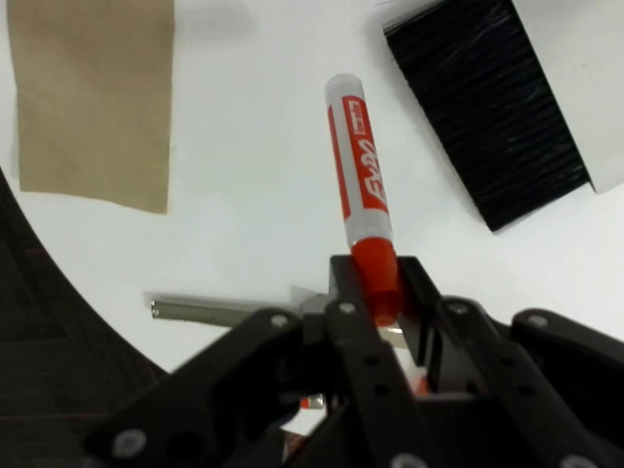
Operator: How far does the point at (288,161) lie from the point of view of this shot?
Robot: The depth is 31.7 centimetres.
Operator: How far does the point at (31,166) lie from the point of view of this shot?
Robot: The depth is 31.9 centimetres.
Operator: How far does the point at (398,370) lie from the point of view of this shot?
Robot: The depth is 9.6 centimetres.
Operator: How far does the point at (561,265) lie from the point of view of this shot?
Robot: The depth is 34.6 centimetres.
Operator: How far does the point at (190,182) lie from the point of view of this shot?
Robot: The depth is 32.6 centimetres.
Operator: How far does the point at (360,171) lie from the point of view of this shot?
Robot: The depth is 18.4 centimetres.
